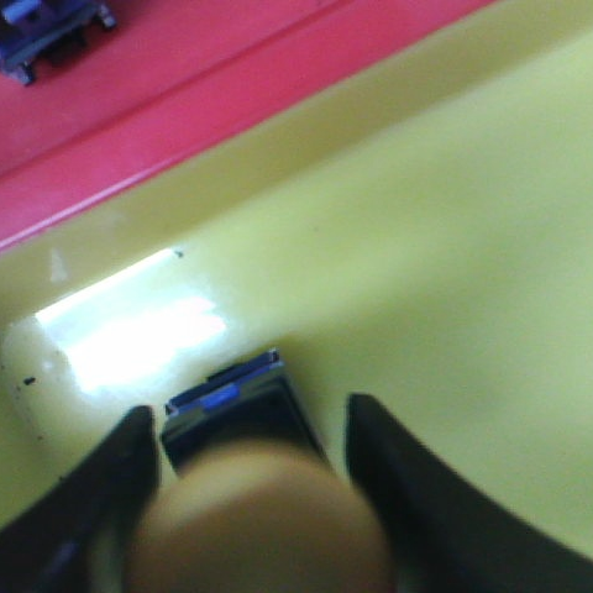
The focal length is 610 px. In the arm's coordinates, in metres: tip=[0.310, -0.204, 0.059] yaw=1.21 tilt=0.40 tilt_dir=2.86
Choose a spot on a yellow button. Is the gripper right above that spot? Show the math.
Yellow button: at (257, 518)
Spot straight below the gripper: (261, 449)
Error right in the picture ~ 0.000 m
Error up in the picture ~ -0.002 m
Picture right, in the arm's axes = (cos(yaw), sin(yaw)) = (cos(1.21), sin(1.21)) = (0.353, 0.936)
Picture up, in the arm's axes = (-sin(yaw), cos(yaw)) = (-0.936, 0.353)
Move = error right * picture right + error up * picture up = 0.000 * (0.353, 0.936) + (-0.002) * (-0.936, 0.353) = (0.002, -0.001) m
New position = tip + move = (0.310, -0.204) + (0.002, -0.001) = (0.312, -0.205) m
Length of the move = sqrt(0.002**2 + (-0.001)**2) = 0.002 m
Lined up (within 0.02 m)? 0.002 < 0.02, so yes
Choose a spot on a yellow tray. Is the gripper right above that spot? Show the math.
Yellow tray: at (446, 248)
Spot straight below the gripper: (261, 449)
Error right in the picture ~ 0.049 m
Error up in the picture ~ 0.041 m
Picture right, in the arm's axes = (cos(yaw), sin(yaw)) = (cos(1.21), sin(1.21)) = (0.353, 0.936)
Picture up, in the arm's axes = (-sin(yaw), cos(yaw)) = (-0.936, 0.353)
Move = error right * picture right + error up * picture up = 0.049 * (0.353, 0.936) + 0.041 * (-0.936, 0.353) = (-0.021, 0.060) m
New position = tip + move = (0.310, -0.204) + (-0.021, 0.060) = (0.289, -0.144) m
Length of the move = sqrt((-0.021)**2 + 0.060**2) = 0.064 m
Lined up (within 0.02 m)? 0.064 >= 0.02, so no
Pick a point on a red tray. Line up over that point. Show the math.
Red tray: at (103, 137)
Spot straight below the gripper: (261, 449)
Error right in the picture ~ -0.033 m
Error up in the picture ~ 0.065 m
Picture right, in the arm's axes = (cos(yaw), sin(yaw)) = (cos(1.21), sin(1.21)) = (0.353, 0.936)
Picture up, in the arm's axes = (-sin(yaw), cos(yaw)) = (-0.936, 0.353)
Move = error right * picture right + error up * picture up = -0.033 * (0.353, 0.936) + 0.065 * (-0.936, 0.353) = (-0.072, -0.008) m
New position = tip + move = (0.310, -0.204) + (-0.072, -0.008) = (0.238, -0.212) m
Length of the move = sqrt((-0.072)**2 + (-0.008)**2) = 0.072 m
Already lined up (within 0.02 m)? 0.072 >= 0.02, so no
